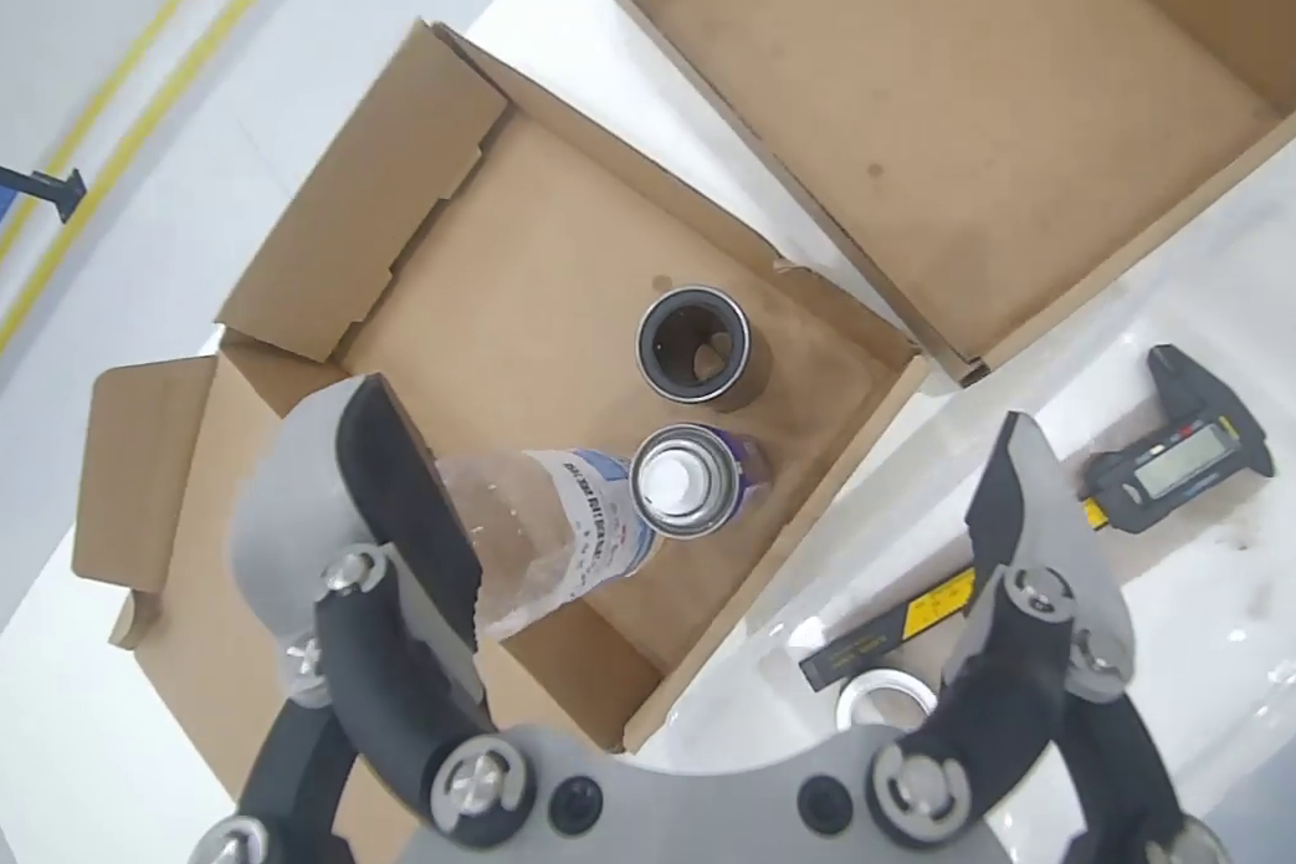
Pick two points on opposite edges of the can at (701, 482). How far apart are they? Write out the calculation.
Real size ≈ 4.2 cm
Opposite edges: (661, 429), (730, 520)
Size in the image = √((730 - 661)² + (520 - 429)²) = 114 px
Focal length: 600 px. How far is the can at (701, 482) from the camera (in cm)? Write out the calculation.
Distance = focal length × real size / size in the image = 600 × 4.2 / 114 = 22.1 cm
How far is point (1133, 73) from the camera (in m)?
0.285
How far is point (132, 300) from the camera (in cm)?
158.2
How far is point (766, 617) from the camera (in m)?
0.305
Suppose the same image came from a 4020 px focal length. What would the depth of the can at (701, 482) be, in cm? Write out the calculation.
Distance = focal length × real size / size in the image = 4020 × 4.2 / 114 = 148.1 cm
